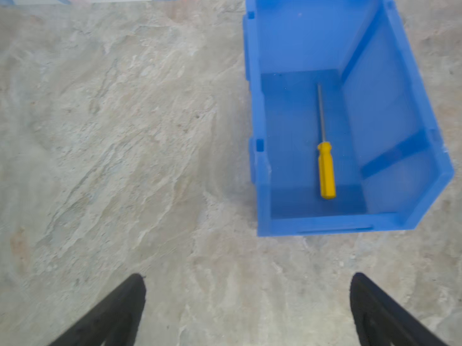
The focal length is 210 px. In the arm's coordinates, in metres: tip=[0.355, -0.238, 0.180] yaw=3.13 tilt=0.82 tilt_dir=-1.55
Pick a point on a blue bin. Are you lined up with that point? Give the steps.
Blue bin: at (309, 121)
Spot straight below the gripper: (251, 258)
Offset right in the image ≈ 0.084 m
Offset up in the image ≈ 0.169 m
Image right, in the arm's axes = (cos(yaw), sin(yaw)) = (cos(3.13), sin(3.13)) = (-1.000, 0.012)
Image up, in the arm's axes = (-sin(yaw), cos(yaw)) = (-0.012, -1.000)
Move = offset right · image right + offset up · image up = 0.084 · (-1.000, 0.012) + 0.169 · (-0.012, -1.000) = (-0.086, -0.168) m
Goal = tip + move = (0.355, -0.238) + (-0.086, -0.168) = (0.269, -0.406) m
Length of the move = √((-0.086)² + (-0.168)²) = 0.189 m
Lined up (within 0.02 m)? 0.189 ≥ 0.02, so no
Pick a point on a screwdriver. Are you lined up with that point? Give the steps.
Screwdriver: at (326, 172)
Spot straight below the gripper: (251, 258)
Offset right in the image ≈ 0.096 m
Offset up in the image ≈ 0.094 m
Image right, in the arm's axes = (cos(yaw), sin(yaw)) = (cos(3.13), sin(3.13)) = (-1.000, 0.012)
Image up, in the arm's axes = (-sin(yaw), cos(yaw)) = (-0.012, -1.000)
Move = offset right · image right + offset up · image up = 0.096 · (-1.000, 0.012) + 0.094 · (-0.012, -1.000) = (-0.097, -0.093) m
Goal = tip + move = (0.355, -0.238) + (-0.097, -0.093) = (0.258, -0.331) m
Length of the move = √((-0.097)² + (-0.093)²) = 0.134 m
Lined up (within 0.02 m)? 0.134 ≥ 0.02, so no
